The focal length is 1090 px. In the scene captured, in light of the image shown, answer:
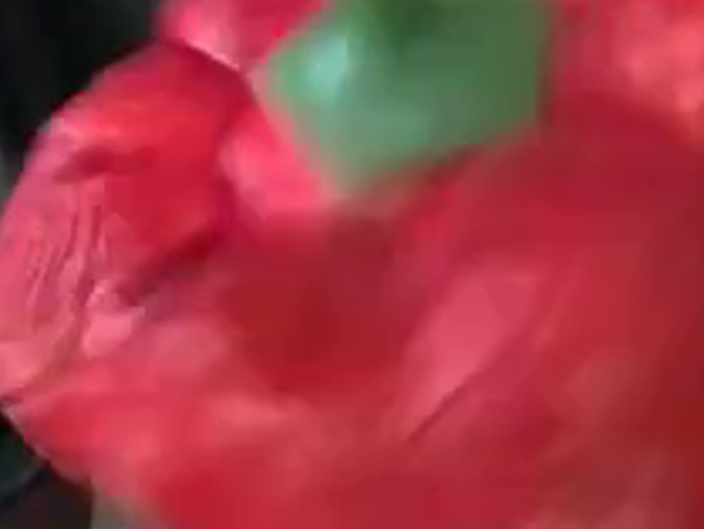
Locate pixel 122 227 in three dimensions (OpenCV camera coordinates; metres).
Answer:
(-0.018, -0.003, 0.087)

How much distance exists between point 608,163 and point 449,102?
0.012m

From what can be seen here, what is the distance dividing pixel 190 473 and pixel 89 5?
9.5cm

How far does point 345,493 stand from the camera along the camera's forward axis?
3.10 inches

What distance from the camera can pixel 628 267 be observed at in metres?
0.073

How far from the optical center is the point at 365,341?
0.251ft

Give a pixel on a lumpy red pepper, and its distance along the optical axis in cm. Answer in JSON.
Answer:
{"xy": [473, 301], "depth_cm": 7.4}

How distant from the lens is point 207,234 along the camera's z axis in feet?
0.282

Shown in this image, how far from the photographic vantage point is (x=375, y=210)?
0.257 feet

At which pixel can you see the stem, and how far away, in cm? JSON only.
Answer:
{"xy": [392, 15], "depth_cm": 7.3}

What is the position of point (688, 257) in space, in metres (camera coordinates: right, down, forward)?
(0.023, 0.000, 0.074)

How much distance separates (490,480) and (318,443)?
1.2 cm

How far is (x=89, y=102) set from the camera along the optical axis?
94 mm

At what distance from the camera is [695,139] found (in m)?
0.077

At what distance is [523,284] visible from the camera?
0.240ft
